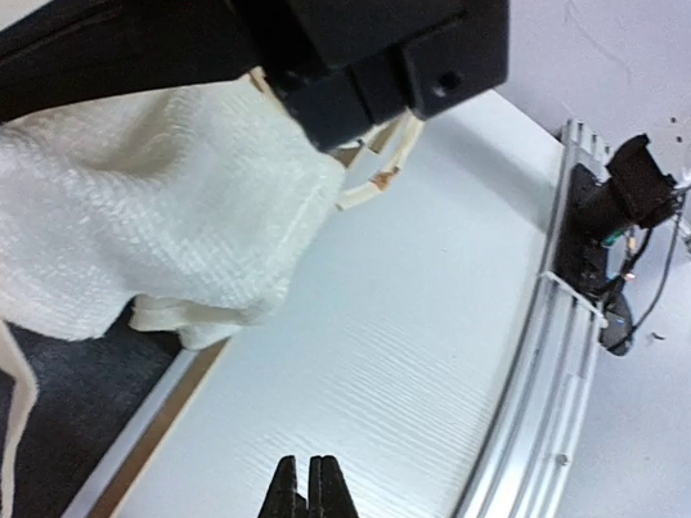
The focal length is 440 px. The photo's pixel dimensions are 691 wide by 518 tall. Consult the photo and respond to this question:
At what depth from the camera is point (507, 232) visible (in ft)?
1.459

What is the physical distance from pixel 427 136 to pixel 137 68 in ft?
1.422

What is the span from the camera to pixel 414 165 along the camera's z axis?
0.437 metres

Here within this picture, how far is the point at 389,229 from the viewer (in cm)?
38.8

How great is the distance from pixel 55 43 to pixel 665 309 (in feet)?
2.188

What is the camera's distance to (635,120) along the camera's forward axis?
523 millimetres

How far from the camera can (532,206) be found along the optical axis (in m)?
0.480

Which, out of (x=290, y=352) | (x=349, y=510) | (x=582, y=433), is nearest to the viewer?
(x=349, y=510)

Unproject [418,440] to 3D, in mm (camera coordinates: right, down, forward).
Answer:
(57, 137, 311)

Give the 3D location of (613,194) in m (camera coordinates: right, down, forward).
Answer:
(0.292, -0.068, 0.413)

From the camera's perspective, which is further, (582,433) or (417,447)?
(582,433)

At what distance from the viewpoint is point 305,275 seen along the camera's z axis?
33.9 cm

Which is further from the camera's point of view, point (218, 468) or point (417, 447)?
point (417, 447)

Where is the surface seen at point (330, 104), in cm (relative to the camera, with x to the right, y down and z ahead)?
(-0.2, -2.0, 5.4)

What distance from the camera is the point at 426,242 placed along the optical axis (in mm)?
397

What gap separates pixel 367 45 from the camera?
46 millimetres

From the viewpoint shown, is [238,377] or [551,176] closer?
[238,377]

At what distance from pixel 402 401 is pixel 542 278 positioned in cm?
21.3

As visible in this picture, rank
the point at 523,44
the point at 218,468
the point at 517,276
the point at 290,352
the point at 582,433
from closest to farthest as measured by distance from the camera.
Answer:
the point at 218,468, the point at 290,352, the point at 582,433, the point at 517,276, the point at 523,44

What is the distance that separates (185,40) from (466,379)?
1.126 ft

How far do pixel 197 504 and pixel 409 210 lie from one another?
30.5 centimetres

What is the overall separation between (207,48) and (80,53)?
27 mm

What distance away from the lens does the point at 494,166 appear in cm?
48.7
